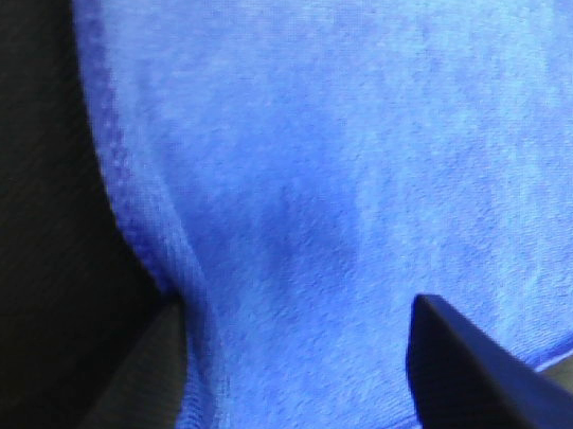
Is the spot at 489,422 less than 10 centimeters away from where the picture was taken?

Yes.

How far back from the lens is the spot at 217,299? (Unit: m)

0.127 meters.

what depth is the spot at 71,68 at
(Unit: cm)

10.0 centimeters.

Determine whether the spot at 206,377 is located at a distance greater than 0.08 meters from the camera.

Yes.

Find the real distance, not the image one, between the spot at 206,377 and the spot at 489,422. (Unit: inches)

2.8 inches.

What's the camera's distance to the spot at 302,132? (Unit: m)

0.132 meters.

